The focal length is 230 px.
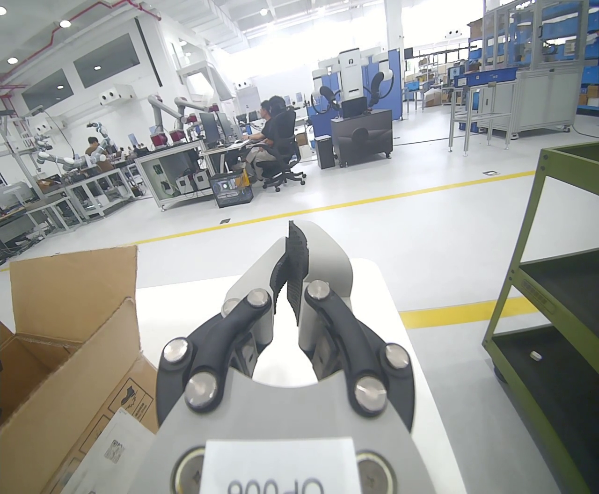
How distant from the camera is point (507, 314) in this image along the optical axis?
0.97m

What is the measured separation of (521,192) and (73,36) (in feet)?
26.47

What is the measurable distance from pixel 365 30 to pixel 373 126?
4515mm

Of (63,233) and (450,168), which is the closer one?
(450,168)

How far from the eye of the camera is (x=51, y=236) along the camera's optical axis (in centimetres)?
394.9

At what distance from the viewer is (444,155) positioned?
10.734 feet

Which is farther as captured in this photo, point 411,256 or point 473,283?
point 411,256

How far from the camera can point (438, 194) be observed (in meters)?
2.31

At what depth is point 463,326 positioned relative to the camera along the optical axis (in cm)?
101.5

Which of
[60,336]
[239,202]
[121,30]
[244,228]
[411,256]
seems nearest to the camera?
[60,336]

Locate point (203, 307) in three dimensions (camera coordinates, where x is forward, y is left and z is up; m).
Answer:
(0.527, 0.206, -0.159)

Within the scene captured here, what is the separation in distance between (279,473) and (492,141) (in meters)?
4.94

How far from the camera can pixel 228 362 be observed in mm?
66

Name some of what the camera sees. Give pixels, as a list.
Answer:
- green cart (548,280)

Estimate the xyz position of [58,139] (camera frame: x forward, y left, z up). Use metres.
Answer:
(4.889, 5.478, 2.394)

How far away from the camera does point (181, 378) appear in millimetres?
63

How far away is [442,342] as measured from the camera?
97.3 cm

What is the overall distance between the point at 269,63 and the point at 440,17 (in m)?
4.51
